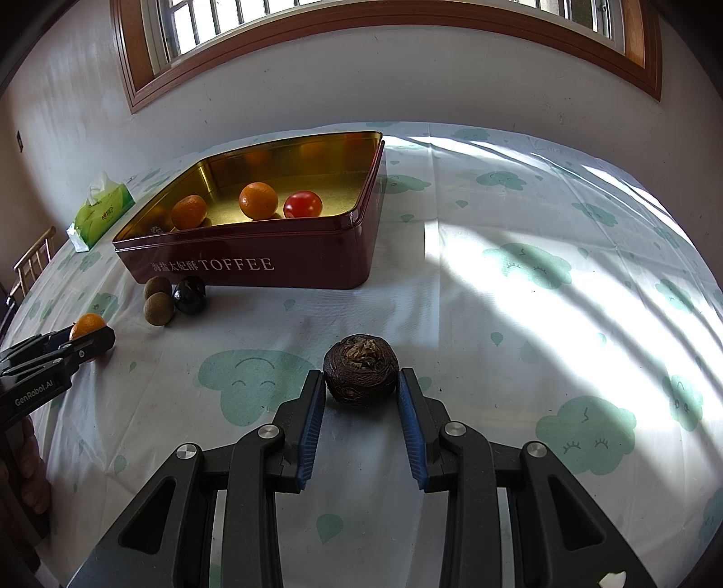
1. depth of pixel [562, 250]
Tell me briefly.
About 17.5 cm from the camera.
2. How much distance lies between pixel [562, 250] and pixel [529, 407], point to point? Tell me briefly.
Roughly 13.9 cm.
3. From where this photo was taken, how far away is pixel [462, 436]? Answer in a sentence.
Pixel [462, 436] sits about 7.3 cm away.
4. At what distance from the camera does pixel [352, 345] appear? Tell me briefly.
Roughly 12.1 cm from the viewpoint.
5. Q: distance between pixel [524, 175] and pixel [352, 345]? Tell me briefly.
About 30.6 cm.
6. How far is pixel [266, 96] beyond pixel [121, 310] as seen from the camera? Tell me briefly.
Something like 32.5 cm.
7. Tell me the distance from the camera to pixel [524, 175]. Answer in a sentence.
Pixel [524, 175] sits about 26.6 cm away.
